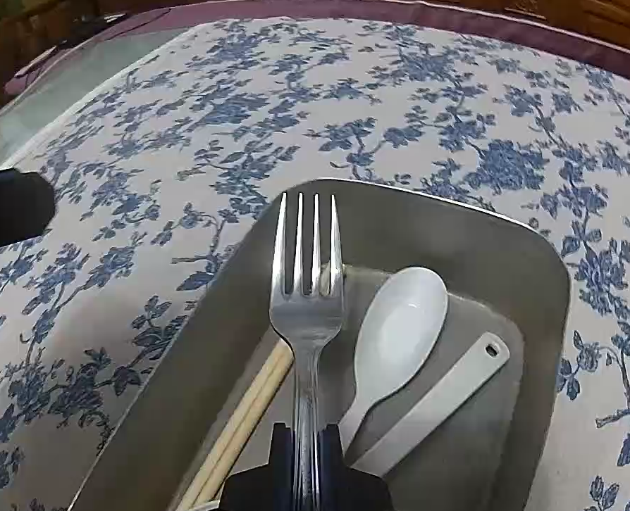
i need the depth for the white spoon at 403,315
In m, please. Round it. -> Approx. 0.18 m
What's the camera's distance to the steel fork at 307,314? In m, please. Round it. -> Approx. 0.15 m
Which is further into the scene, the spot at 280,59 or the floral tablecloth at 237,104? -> The spot at 280,59
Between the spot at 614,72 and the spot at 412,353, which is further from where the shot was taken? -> The spot at 614,72
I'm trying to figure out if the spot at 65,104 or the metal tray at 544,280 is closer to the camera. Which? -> The metal tray at 544,280
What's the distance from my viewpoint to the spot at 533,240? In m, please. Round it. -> Approx. 0.15 m
